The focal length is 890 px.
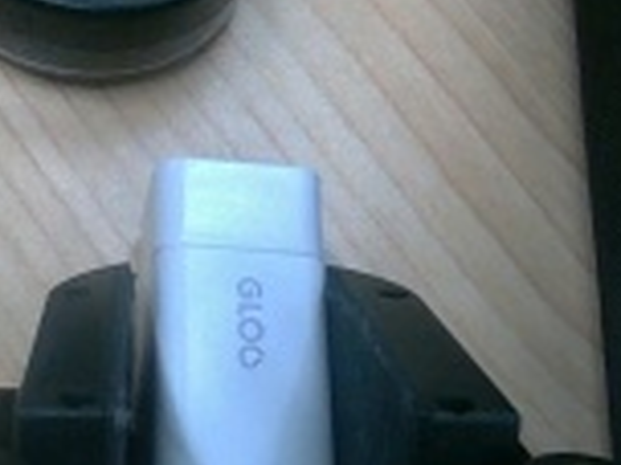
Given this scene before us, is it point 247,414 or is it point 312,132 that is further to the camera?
point 312,132

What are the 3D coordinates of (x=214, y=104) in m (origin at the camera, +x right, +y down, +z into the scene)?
(-0.014, -0.019, 0.131)

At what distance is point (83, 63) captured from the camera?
0.120 m

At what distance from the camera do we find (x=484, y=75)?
14.7 cm

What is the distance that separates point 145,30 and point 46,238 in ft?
0.100

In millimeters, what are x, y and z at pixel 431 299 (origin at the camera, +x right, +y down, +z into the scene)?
(16, 10, 128)

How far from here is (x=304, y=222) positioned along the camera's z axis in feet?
0.321

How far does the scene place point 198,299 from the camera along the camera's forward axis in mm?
90

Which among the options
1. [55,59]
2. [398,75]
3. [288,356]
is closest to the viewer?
[288,356]

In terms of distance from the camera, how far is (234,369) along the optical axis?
0.088 metres

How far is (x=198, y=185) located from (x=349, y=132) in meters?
0.045

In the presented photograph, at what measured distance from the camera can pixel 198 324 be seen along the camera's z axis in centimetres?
8.9

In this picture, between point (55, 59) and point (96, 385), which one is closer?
point (96, 385)

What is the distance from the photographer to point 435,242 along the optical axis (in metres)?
0.132

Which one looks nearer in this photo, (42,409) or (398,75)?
(42,409)

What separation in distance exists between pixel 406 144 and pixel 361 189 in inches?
0.43

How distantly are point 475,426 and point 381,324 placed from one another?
16 millimetres

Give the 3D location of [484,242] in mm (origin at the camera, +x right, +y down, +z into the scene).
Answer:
(24, 2, 134)

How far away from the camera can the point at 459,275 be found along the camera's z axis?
5.15 inches

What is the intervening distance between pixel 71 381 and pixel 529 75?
10.0 centimetres

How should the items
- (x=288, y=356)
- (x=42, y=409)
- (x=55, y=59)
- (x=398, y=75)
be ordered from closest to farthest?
(x=42, y=409), (x=288, y=356), (x=55, y=59), (x=398, y=75)

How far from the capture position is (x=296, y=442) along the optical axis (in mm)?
87

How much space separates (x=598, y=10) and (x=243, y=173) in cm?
7.6
